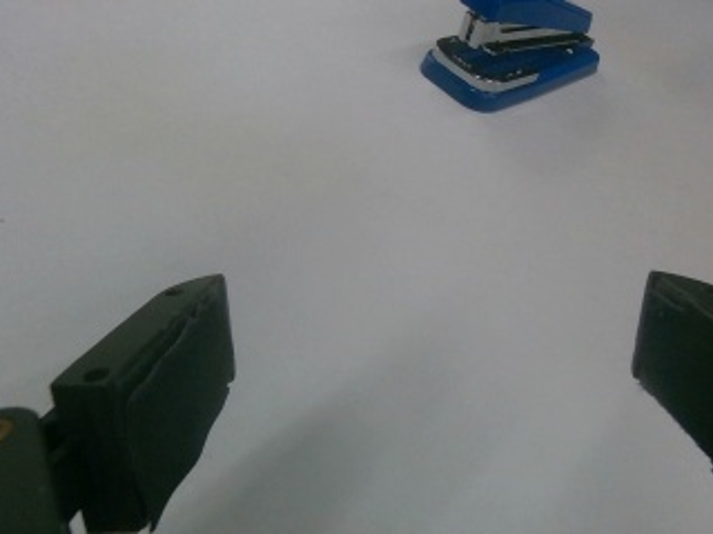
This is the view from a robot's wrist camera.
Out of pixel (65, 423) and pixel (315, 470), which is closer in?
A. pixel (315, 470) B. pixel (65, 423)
B. pixel (65, 423)
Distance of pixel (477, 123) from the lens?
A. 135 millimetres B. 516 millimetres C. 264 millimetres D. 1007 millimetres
C. 264 millimetres
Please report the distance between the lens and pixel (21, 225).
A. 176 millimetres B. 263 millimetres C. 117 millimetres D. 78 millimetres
A. 176 millimetres
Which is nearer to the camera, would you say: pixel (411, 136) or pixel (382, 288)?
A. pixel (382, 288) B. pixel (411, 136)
A. pixel (382, 288)
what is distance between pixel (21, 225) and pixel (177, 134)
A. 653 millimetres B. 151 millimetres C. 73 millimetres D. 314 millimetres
C. 73 millimetres
